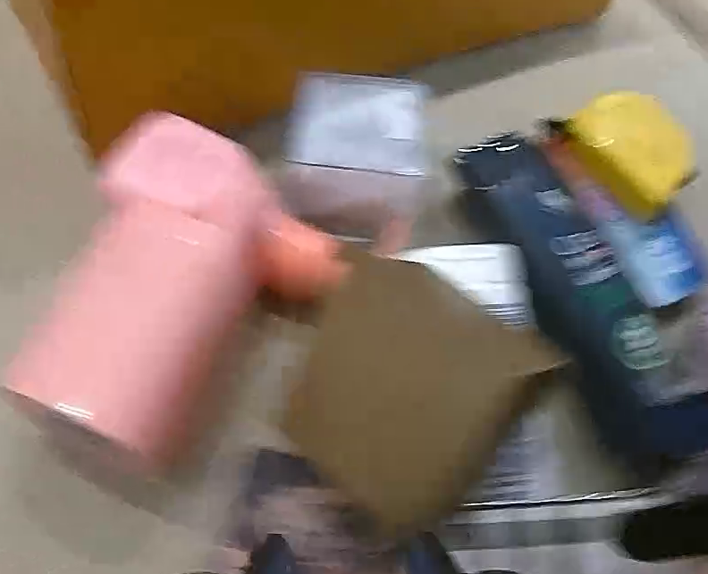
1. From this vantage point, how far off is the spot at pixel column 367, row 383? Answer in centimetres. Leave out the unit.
15.4
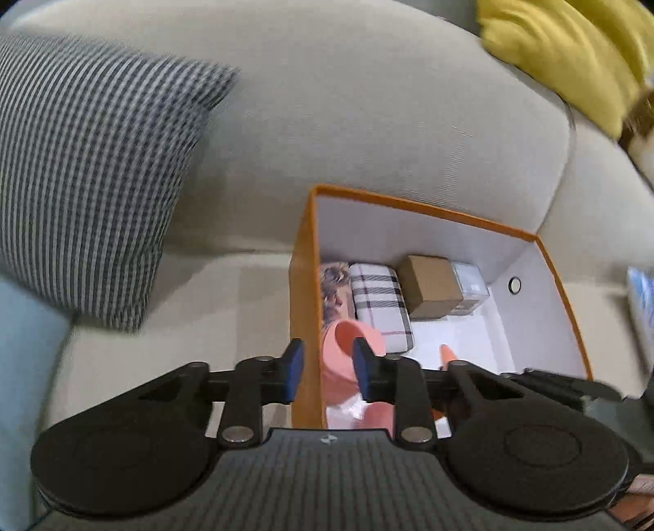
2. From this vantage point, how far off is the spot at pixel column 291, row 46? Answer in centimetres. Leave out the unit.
20.9
